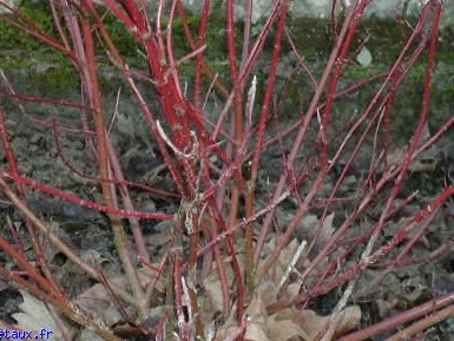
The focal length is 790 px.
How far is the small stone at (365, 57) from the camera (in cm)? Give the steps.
Edges: (364, 46), (364, 67)
Physical size: about 8.3 cm
Apparent size = 67 - 46 = 21 px
Depth = focal length * physical size / apparent size = 790 * 8.3 / 21 = 312.2 cm
